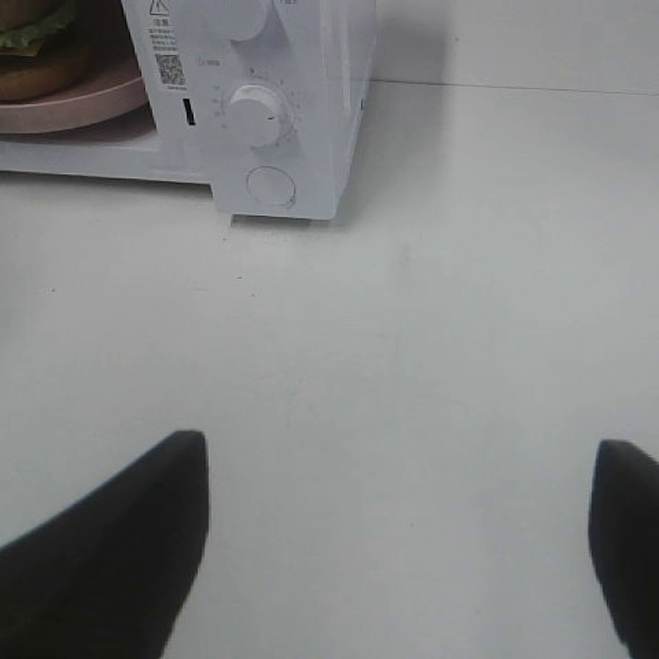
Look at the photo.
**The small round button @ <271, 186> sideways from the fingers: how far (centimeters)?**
Roughly 9 centimeters to the left.

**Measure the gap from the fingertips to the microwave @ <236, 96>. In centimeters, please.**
approx 37 centimeters

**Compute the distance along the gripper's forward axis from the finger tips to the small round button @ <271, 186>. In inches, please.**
Roughly 15 inches.

